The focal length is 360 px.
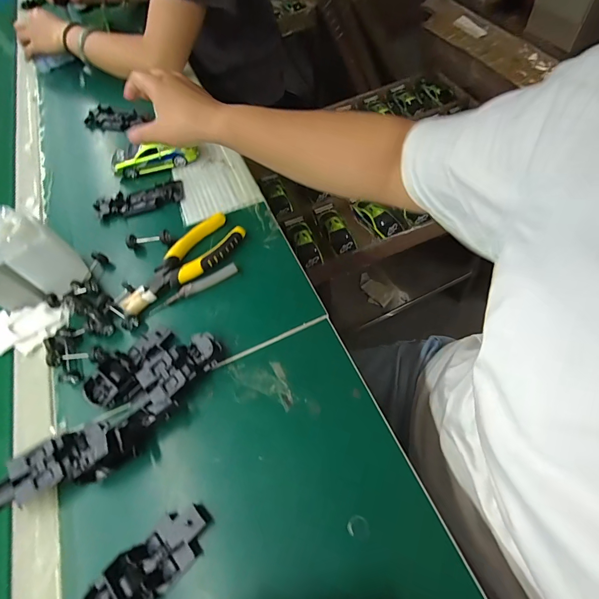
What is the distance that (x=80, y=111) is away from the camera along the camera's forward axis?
31.26 inches

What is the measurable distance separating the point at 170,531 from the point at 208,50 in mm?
826

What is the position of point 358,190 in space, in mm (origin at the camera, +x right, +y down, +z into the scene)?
(65, -121, 393)

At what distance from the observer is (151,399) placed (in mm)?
342

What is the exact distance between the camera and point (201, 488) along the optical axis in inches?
12.47

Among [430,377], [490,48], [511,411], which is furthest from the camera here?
[490,48]

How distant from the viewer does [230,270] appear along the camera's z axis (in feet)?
1.395

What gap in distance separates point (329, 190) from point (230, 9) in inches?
17.94

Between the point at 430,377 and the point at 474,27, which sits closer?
the point at 430,377

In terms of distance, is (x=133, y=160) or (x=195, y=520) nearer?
(x=195, y=520)

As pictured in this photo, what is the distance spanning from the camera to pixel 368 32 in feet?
4.190

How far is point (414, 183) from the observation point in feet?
1.080

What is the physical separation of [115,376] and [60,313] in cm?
12.2

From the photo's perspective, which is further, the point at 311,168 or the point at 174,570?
the point at 311,168

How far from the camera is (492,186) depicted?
0.832 feet

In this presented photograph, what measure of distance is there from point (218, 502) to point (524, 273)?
0.995ft

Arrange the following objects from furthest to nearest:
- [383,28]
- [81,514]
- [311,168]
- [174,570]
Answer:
[383,28], [311,168], [81,514], [174,570]

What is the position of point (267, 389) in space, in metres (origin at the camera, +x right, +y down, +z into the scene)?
(-0.032, 0.088, 0.352)

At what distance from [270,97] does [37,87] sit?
489mm

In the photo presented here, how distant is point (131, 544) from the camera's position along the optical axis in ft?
0.952

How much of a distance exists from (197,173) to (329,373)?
1.159ft

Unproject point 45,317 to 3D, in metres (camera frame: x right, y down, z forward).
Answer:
(-0.293, 0.020, 0.411)

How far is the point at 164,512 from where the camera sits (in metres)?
0.305
